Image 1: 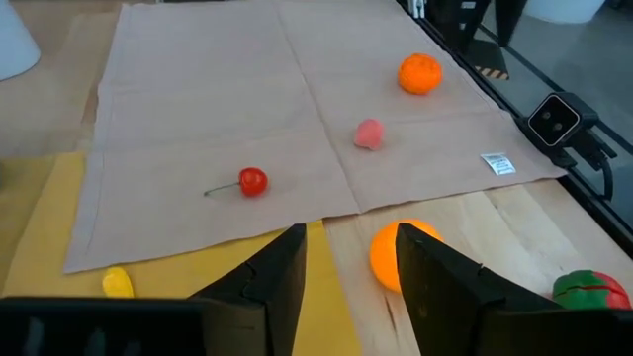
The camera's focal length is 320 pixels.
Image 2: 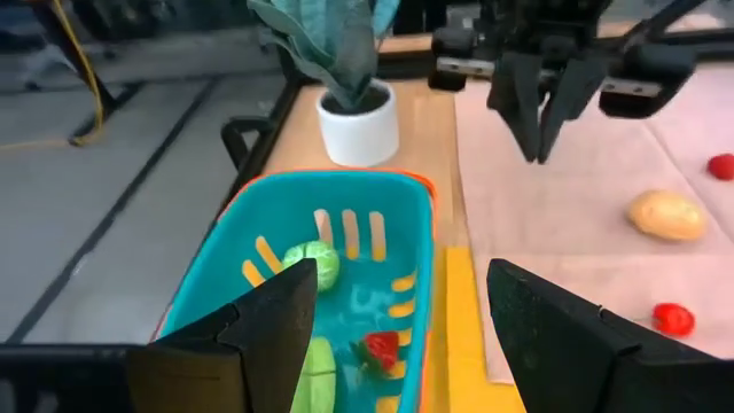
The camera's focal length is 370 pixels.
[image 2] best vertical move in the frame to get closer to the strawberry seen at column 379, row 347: down
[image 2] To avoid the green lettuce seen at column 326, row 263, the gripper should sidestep right.
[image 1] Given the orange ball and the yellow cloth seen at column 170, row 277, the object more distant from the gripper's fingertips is the orange ball.
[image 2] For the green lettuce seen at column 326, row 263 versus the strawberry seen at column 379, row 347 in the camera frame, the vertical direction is up.
